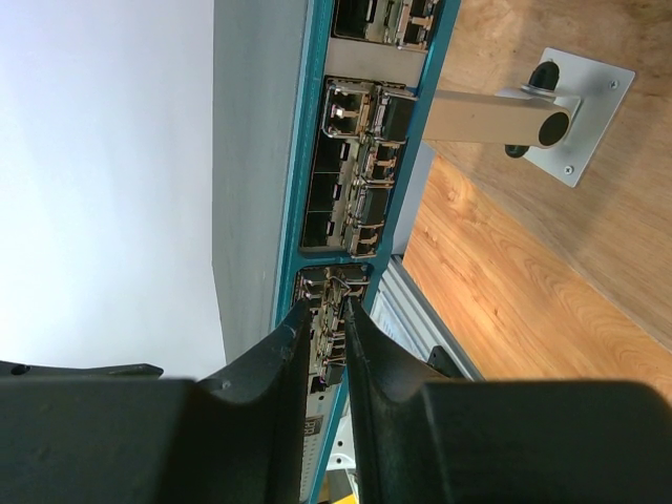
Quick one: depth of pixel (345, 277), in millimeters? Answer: Somewhere near 150 mm.
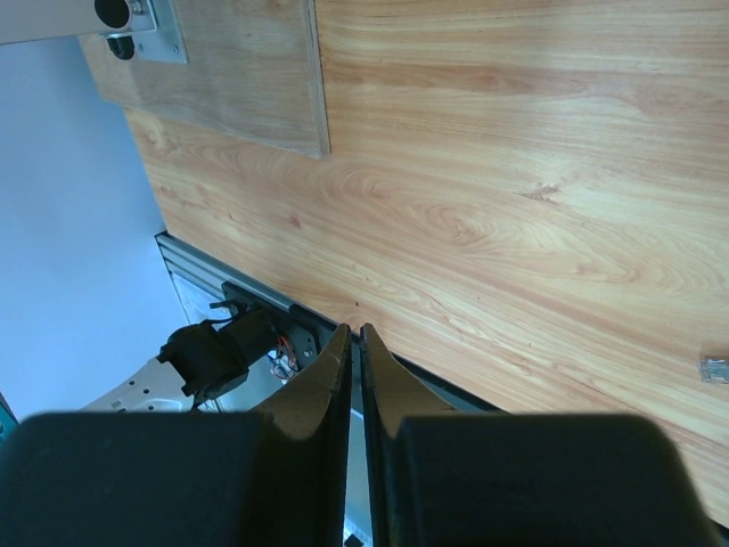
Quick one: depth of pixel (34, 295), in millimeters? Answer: Somewhere near 665 mm.
